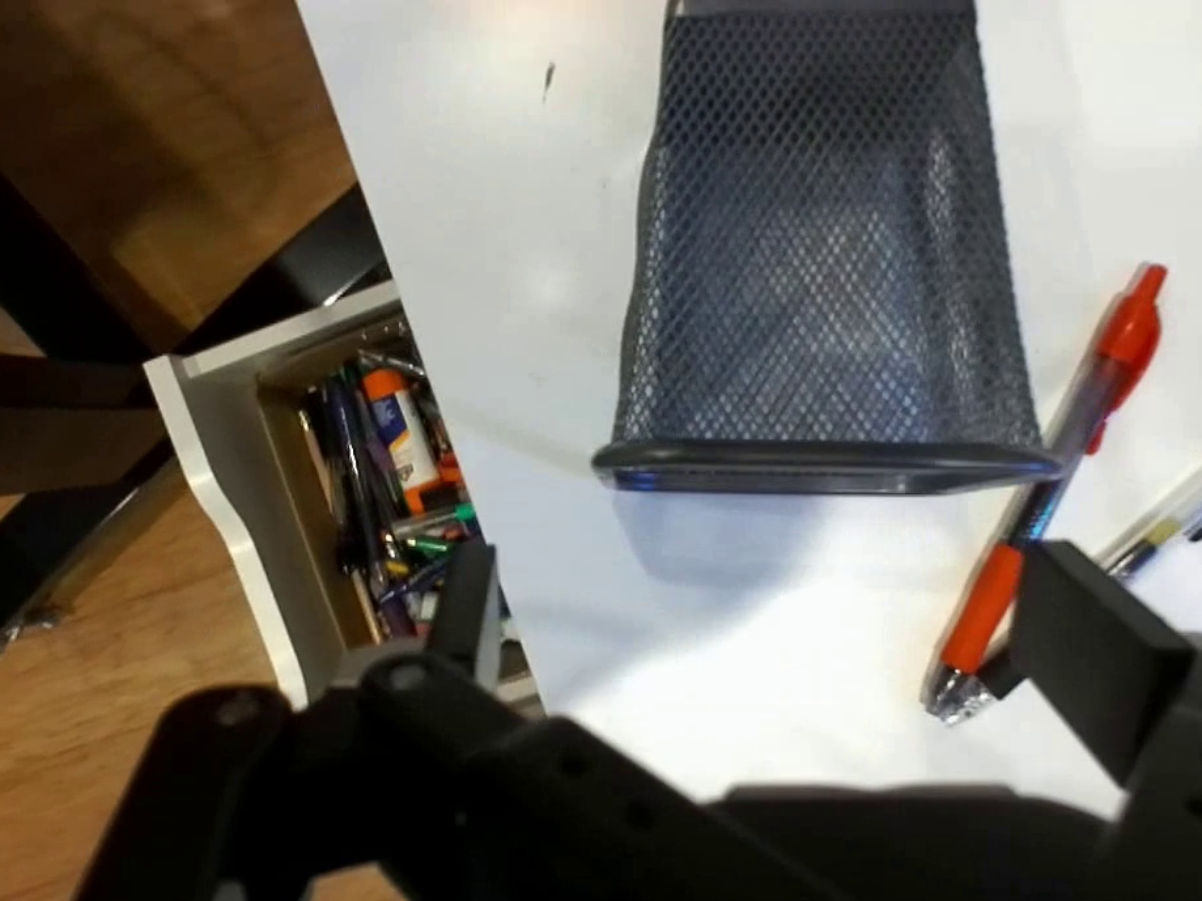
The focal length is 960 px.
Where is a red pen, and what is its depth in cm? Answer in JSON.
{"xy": [956, 695], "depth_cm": 29.1}
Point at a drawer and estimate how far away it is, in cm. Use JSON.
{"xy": [230, 390], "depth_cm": 61.3}
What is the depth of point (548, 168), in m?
0.292
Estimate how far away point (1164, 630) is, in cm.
12.6
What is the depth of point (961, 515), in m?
0.290
